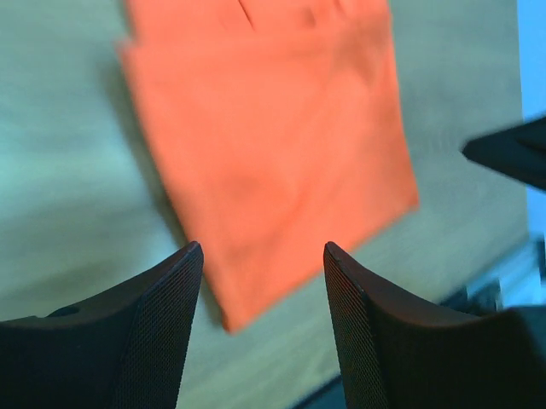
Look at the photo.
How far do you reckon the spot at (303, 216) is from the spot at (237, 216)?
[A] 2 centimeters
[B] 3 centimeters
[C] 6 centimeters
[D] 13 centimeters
C
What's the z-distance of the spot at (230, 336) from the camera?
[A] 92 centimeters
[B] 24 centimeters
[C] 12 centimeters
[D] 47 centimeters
B
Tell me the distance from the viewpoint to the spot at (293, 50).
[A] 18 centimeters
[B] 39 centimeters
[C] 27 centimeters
C
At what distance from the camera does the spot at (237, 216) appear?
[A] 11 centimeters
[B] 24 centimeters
B
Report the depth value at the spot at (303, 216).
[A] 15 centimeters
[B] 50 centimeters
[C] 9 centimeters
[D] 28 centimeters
D
